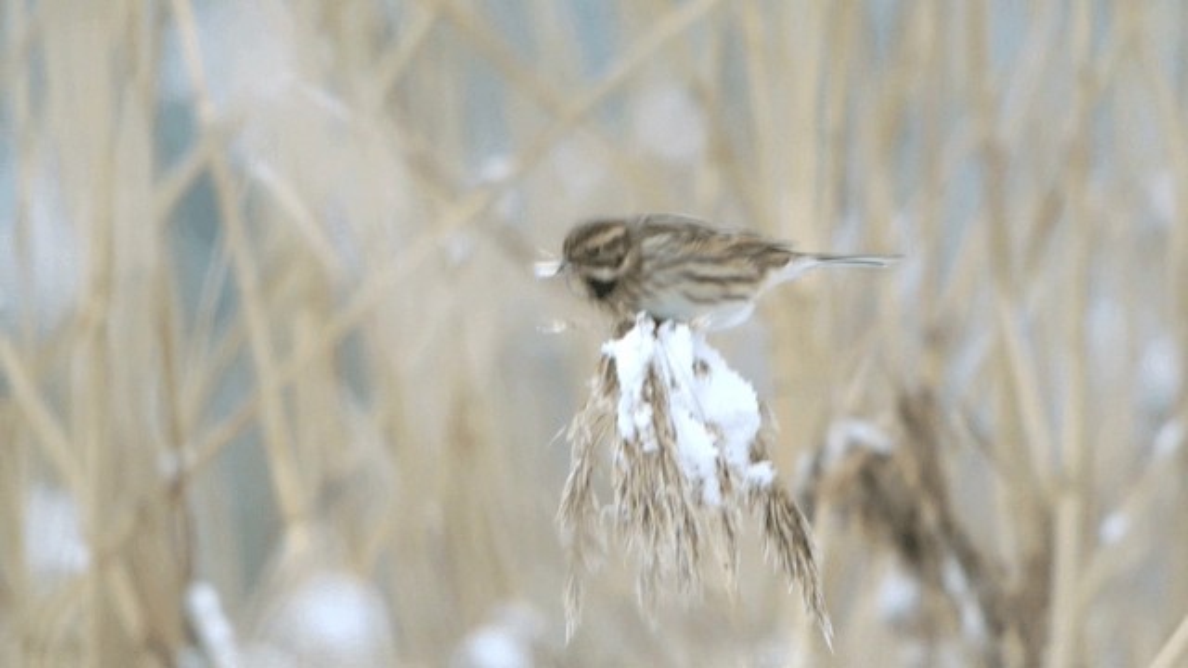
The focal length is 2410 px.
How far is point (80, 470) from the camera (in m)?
1.35
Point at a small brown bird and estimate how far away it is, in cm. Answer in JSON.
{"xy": [685, 266], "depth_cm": 103.8}
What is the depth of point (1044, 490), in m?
1.33
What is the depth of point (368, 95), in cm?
135.5
